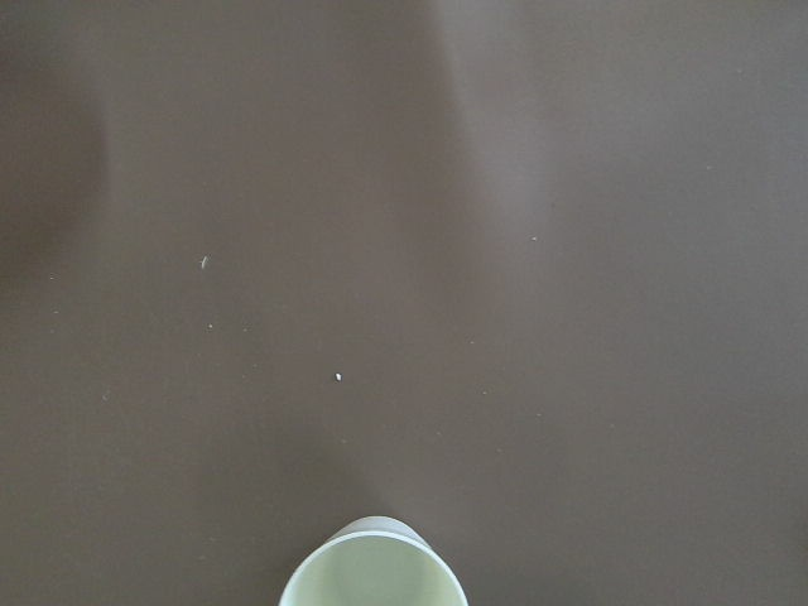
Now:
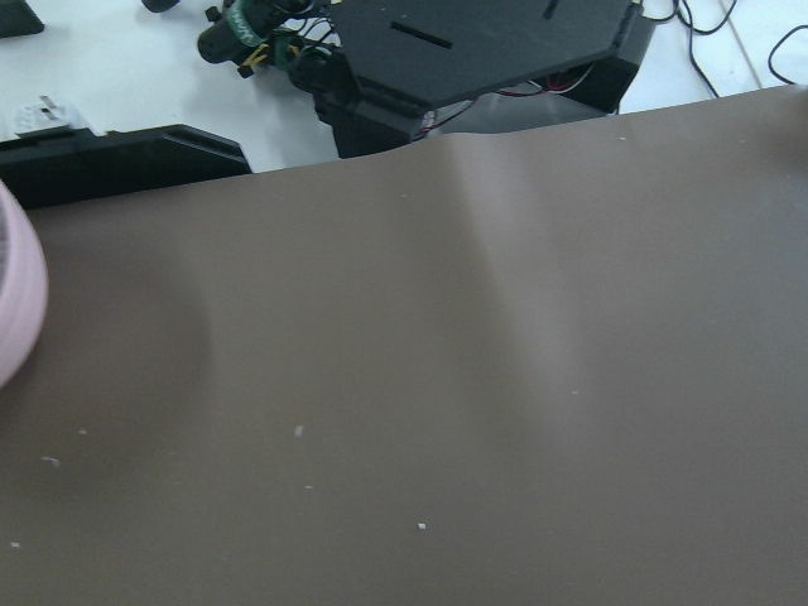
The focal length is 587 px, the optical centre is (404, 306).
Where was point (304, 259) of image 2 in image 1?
[222, 59]
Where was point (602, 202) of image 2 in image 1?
[594, 17]
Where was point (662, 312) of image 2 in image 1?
[648, 154]
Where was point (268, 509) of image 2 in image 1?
[162, 347]
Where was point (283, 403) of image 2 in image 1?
[186, 228]
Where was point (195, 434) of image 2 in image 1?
[79, 257]
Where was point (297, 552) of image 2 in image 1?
[193, 396]
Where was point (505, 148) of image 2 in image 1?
out of view
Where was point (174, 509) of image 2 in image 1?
[52, 340]
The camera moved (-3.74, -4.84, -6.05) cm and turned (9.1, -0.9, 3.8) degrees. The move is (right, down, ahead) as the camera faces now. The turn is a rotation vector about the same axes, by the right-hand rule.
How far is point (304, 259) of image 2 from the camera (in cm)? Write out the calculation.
Match in image 1: (222, 59)
Lens distortion: small
Without the rotation = (222, 59) rotated by (-9.1, 0.9, -3.8) degrees = (229, 175)
Shift in y = 175 − 259 = -84 px
Pixels from centre = 175 − 306 = -131 px
Depth = (focal length × move down − pixels from centre × move ahead) ÷ shift = (587 × (-4.84) − (-131) × (-6.05)) ÷ (-84) = (-2841.08 − 792.55) ÷ (-84) = -3633.63 ÷ (-84) = 43.3 cm
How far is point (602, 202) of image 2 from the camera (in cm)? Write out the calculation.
Match in image 1: (594, 17)
Lens distortion: small
Without the rotation = (594, 17) rotated by (-9.1, 0.9, -3.8) degrees = (576, 113)
Shift in y = 113 − 202 = -89 px
Pixels from centre = 113 − 306 = -193 px
Depth = (focal length × move down − pixels from centre × move ahead) ÷ shift = (587 × (-4.84) − (-193) × (-6.05)) ÷ (-89) = (-2841.08 − 1167.65) ÷ (-89) = -4008.73 ÷ (-89) = 45.0 cm
